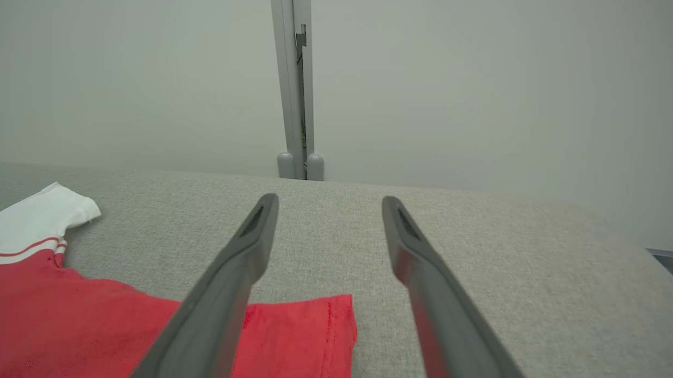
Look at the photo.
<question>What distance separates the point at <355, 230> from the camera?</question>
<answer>approximately 25.4 centimetres</answer>
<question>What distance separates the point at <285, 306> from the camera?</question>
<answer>approximately 17.7 centimetres</answer>
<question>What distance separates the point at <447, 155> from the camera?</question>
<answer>approximately 56.1 centimetres</answer>
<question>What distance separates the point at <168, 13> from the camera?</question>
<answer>approximately 45.1 centimetres</answer>
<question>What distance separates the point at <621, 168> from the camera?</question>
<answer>approximately 52.5 centimetres</answer>
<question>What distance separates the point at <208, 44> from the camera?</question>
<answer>approximately 47.9 centimetres</answer>
